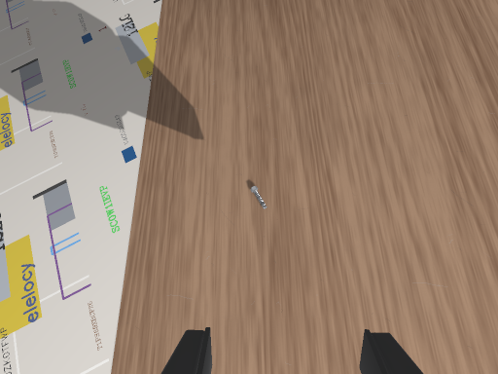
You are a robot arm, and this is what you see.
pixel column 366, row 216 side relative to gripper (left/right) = right
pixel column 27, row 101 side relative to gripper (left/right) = left
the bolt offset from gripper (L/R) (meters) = left by 0.009
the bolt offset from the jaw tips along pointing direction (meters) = 0.142
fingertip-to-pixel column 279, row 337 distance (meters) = 0.103
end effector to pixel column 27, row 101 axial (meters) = 0.258
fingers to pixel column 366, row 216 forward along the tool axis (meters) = 0.123
